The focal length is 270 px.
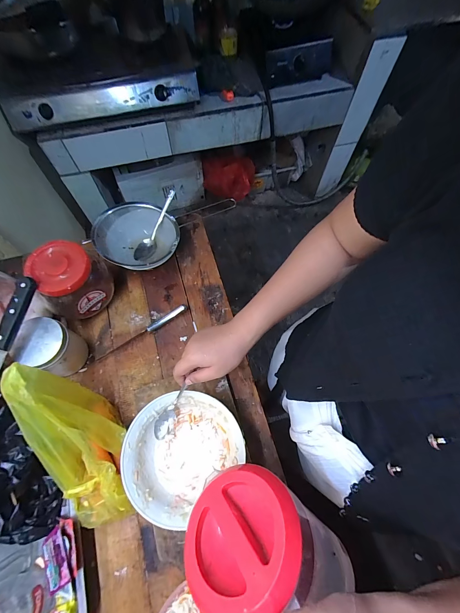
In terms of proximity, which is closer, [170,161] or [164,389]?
[164,389]

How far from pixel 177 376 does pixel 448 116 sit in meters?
2.080

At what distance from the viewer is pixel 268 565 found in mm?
223

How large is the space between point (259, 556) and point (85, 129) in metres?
1.272

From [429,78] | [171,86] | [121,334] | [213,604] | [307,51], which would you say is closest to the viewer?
[213,604]

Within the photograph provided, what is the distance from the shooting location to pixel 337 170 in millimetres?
1556

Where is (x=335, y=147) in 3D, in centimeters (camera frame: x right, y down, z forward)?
(53.5, -80.3, 141.9)

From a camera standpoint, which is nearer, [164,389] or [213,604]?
[213,604]

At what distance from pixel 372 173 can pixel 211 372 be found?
5.773 feet

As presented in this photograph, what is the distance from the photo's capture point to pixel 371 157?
1570 mm

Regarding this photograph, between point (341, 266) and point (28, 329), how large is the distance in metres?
0.511

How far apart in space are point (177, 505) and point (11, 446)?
0.891ft

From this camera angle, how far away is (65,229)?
4.133 ft

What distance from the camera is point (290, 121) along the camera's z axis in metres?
1.209

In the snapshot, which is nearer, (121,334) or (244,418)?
(244,418)

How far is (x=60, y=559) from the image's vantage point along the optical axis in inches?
14.88

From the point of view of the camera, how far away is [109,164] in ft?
3.734

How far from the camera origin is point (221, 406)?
0.435 meters

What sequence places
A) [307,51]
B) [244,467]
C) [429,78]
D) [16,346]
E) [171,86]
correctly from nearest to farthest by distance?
[244,467], [16,346], [171,86], [307,51], [429,78]

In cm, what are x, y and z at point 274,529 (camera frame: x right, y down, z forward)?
(4.1, 20.9, 24.4)

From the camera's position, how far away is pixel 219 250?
4.862ft

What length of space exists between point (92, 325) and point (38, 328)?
0.385 feet

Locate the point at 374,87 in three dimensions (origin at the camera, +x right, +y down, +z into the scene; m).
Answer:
(0.618, -0.930, 1.203)
